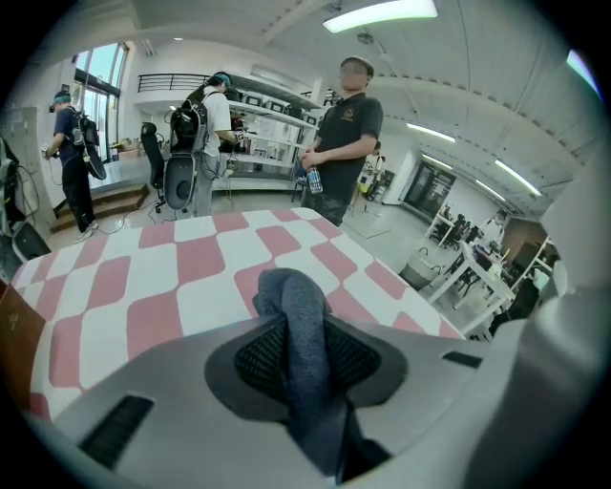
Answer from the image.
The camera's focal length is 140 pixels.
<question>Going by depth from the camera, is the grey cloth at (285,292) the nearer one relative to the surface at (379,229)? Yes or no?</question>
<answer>Yes.</answer>
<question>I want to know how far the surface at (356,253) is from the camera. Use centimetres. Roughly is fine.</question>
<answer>29 cm.</answer>
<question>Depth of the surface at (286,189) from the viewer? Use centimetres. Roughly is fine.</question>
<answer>297 cm.</answer>
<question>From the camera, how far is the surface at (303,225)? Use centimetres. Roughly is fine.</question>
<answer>33 cm.</answer>
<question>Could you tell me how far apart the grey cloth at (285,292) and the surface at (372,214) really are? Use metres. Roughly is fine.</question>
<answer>4.09 m.</answer>
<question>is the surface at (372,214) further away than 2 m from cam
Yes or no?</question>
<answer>Yes.</answer>
